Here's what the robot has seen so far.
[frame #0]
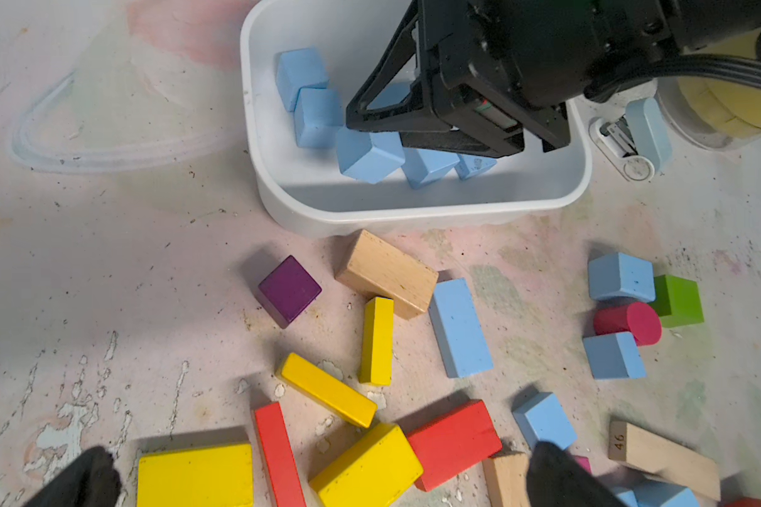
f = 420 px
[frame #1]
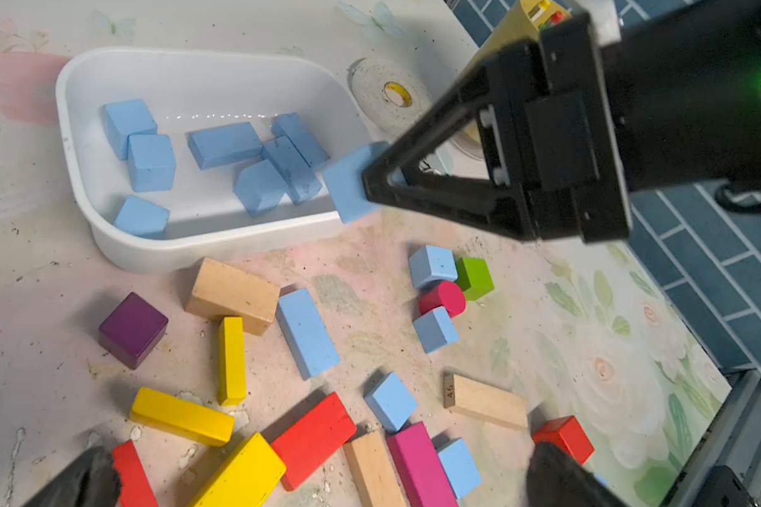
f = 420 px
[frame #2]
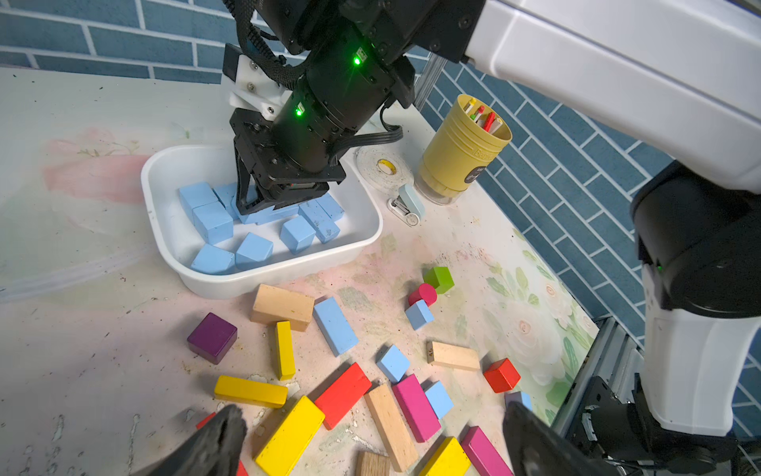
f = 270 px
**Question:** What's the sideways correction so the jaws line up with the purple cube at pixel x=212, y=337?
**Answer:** left: 14.2 cm

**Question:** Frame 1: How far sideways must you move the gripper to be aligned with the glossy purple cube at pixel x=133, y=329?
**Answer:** left: 11.3 cm

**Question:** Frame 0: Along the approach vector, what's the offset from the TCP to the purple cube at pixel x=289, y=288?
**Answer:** 15.0 cm

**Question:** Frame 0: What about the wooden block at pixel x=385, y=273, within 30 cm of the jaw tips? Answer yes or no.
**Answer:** yes

